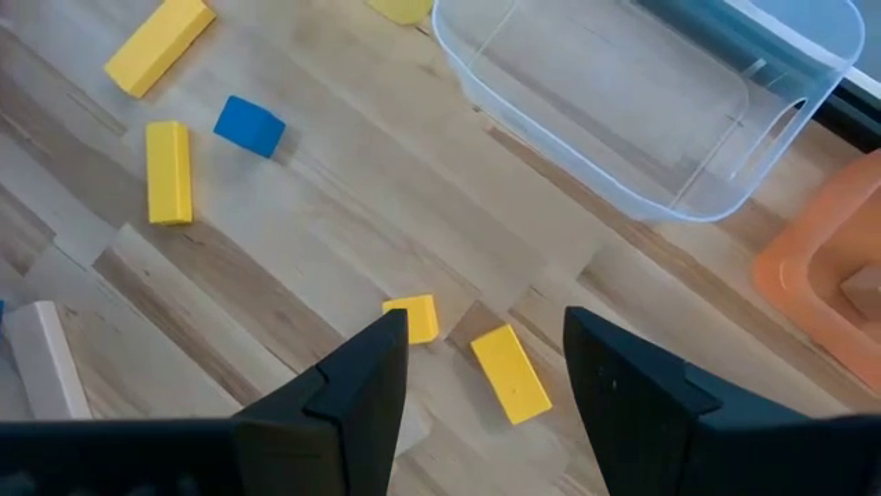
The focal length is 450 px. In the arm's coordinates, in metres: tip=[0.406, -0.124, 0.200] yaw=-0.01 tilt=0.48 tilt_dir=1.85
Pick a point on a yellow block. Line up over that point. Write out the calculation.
Yellow block: pixel (497, 346)
Spot straight below the gripper: (508, 304)
Error right in the picture ≈ -0.008 m
Error up in the picture ≈ -0.027 m
Picture right, in the arm's axes = (cos(yaw), sin(yaw)) = (cos(-0.01), sin(-0.01)) = (1.000, -0.010)
Picture up, in the arm's axes = (-sin(yaw), cos(yaw)) = (0.010, 1.000)
Move = error right · picture right + error up · picture up = -0.008 · (1.000, -0.010) + (-0.027) · (0.010, 1.000) = (-0.008, -0.027) m
Goal = tip + move = (0.406, -0.124) + (-0.008, -0.027) = (0.398, -0.151) m
Length of the move = √((-0.008)² + (-0.027)²) = 0.028 m
Lined up to begin with (within 0.02 m)? 0.028 ≥ 0.02, so no
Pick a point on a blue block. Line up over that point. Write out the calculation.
Blue block: pixel (249, 126)
Spot straight below the gripper: (508, 304)
Error right in the picture ≈ -0.178 m
Error up in the picture ≈ 0.124 m
Picture right, in the arm's axes = (cos(yaw), sin(yaw)) = (cos(-0.01), sin(-0.01)) = (1.000, -0.010)
Picture up, in the arm's axes = (-sin(yaw), cos(yaw)) = (0.010, 1.000)
Move = error right · picture right + error up · picture up = -0.178 · (1.000, -0.010) + 0.124 · (0.010, 1.000) = (-0.177, 0.126) m
Goal = tip + move = (0.406, -0.124) + (-0.177, 0.126) = (0.229, 0.002) m
Length of the move = √((-0.177)² + 0.126²) = 0.217 m
Lined up to begin with (within 0.02 m)? 0.217 ≥ 0.02, so no
